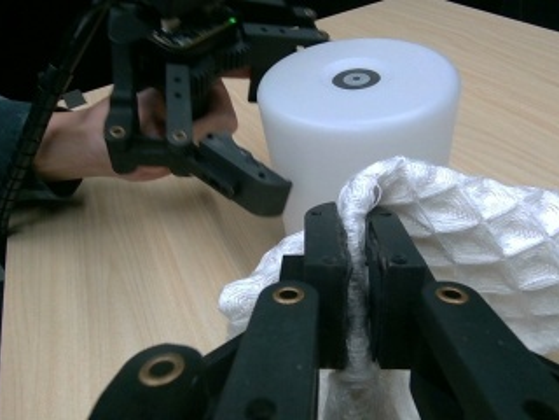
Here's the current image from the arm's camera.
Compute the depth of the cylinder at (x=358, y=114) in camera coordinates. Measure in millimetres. 134 millimetres
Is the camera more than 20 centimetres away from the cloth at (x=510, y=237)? No
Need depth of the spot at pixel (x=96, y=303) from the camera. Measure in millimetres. 245 millimetres
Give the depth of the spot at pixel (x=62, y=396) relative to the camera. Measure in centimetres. 20.6 centimetres
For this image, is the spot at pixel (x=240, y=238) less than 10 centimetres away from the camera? No
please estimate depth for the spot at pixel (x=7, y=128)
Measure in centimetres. 26.9 centimetres
